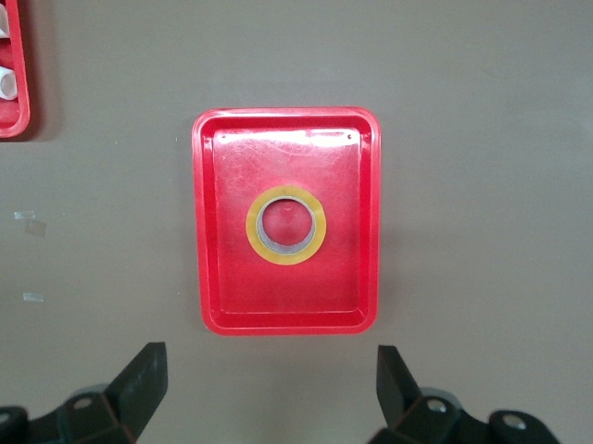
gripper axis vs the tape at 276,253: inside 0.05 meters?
Yes.

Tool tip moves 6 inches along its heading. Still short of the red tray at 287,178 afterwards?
Yes.

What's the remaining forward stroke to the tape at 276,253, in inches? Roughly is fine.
13 inches.

